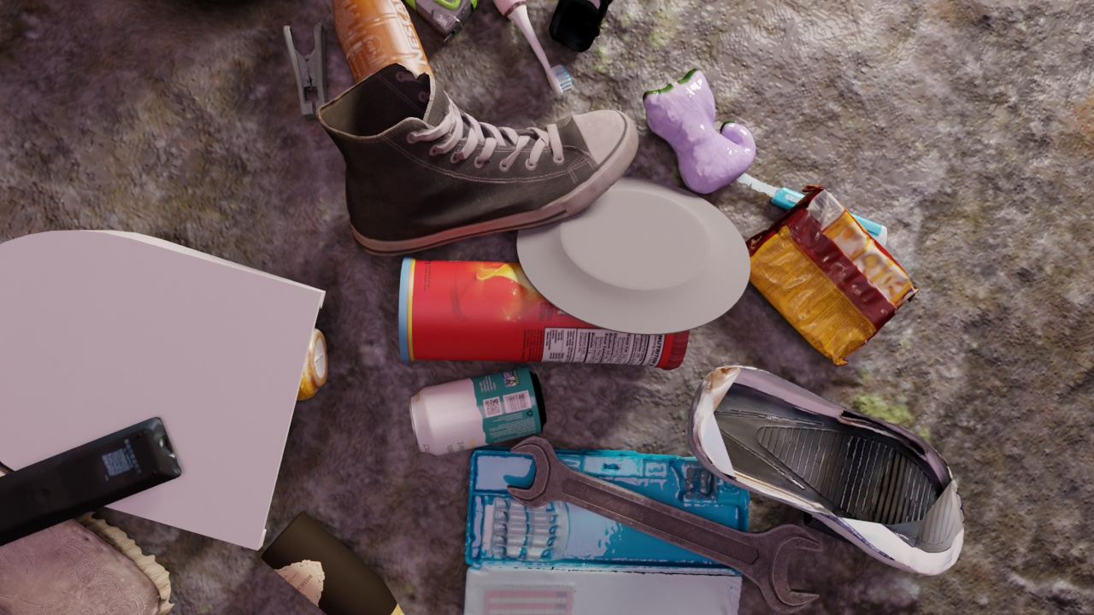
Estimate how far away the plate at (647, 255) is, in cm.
59.7
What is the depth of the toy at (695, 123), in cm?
65.4
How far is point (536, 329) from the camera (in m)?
0.567
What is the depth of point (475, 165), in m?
0.535
